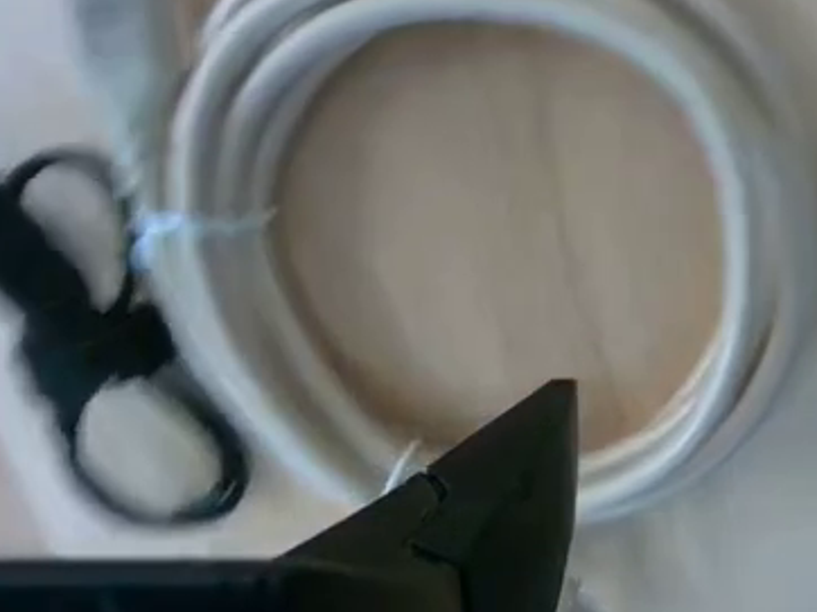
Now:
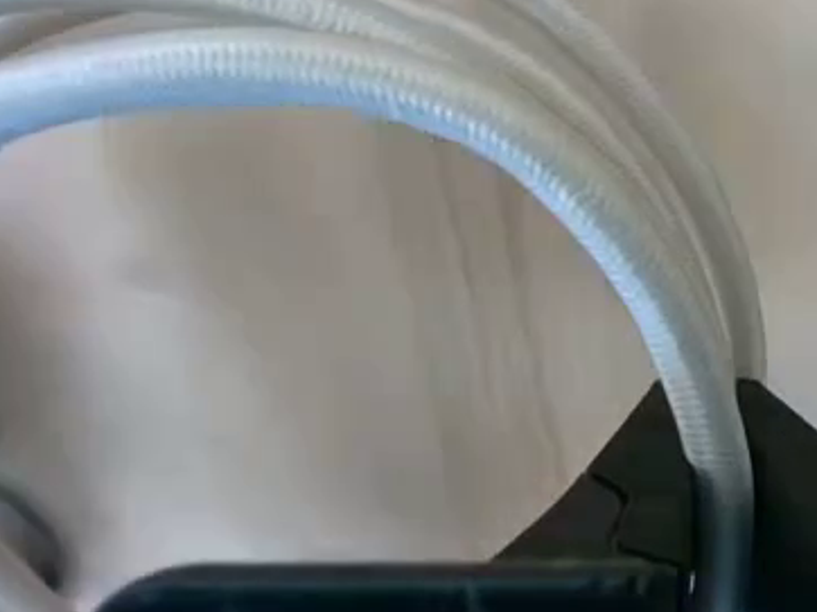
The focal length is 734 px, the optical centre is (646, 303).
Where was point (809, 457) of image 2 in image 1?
on the gripper
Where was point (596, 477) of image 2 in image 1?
on the gripper
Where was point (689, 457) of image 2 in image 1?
on the gripper
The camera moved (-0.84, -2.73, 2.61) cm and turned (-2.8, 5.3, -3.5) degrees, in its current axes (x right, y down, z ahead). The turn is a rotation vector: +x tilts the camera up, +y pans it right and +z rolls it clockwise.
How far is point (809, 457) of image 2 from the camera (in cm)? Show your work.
Same point in image 1: it moves with the camera, so can't triangulate
Estimated depth ≈ 7.9 cm
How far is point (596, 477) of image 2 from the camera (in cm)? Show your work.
Same point in image 1: it moves with the camera, so can't triangulate
Estimated depth ≈ 7.5 cm
